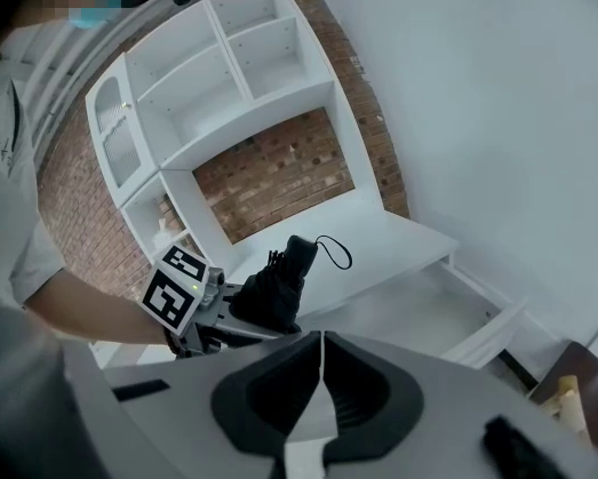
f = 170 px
the umbrella located at [280, 280] range from camera - 21.3 cm
the drawer located at [440, 305] or the spot at [431, 269] farther away - the spot at [431, 269]
the spot at [441, 311] z-depth - 28.3 cm
distance camera to the spot at [225, 161] - 83.7 cm
the spot at [261, 281] distance from lens - 22.2 cm
the spot at [300, 104] range from camera - 59.7 cm
